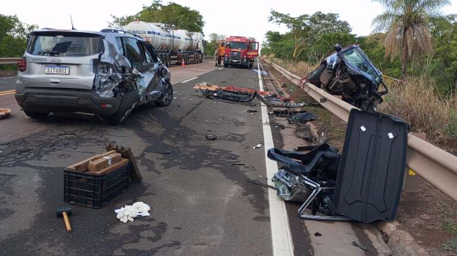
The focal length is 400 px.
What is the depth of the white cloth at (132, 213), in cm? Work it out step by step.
Edge pixels: (116, 217), (150, 207)
Actual size: about 35.9 cm
Apparent size = sqrt((150 - 116)^2 + (217 - 207)^2) = 35 px
Depth = focal length * actual size / apparent size = 400 * 35.9 / 35 = 410.3 cm
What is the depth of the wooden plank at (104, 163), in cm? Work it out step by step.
Edge pixels: (88, 168), (121, 155)
Actual size: about 37.5 cm
Apparent size = sqrt((121 - 88)^2 + (168 - 155)^2) = 35 px
Depth = focal length * actual size / apparent size = 400 * 37.5 / 35 = 428.6 cm
